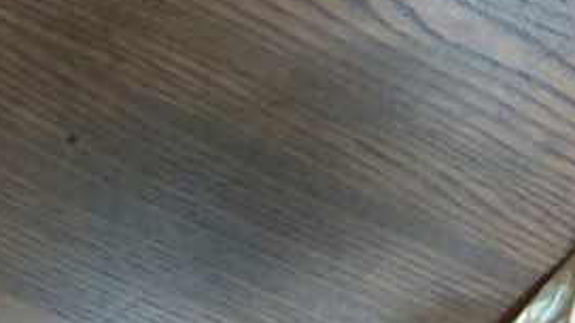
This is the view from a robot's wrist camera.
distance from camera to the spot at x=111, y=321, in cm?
25.4 centimeters.
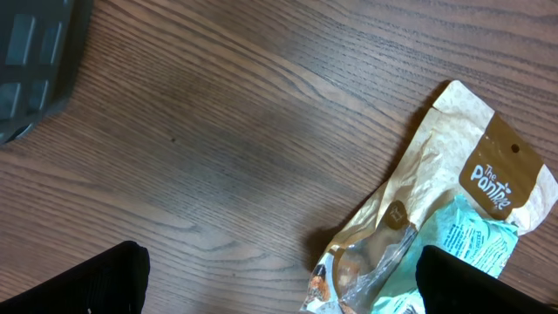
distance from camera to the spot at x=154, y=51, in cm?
21.3 centimeters.
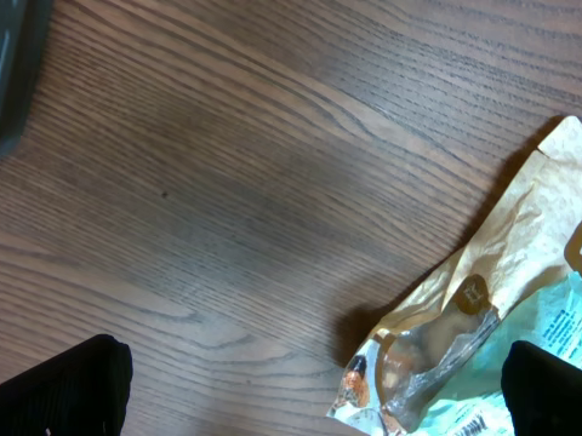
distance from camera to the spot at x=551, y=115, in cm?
21.5 centimeters.
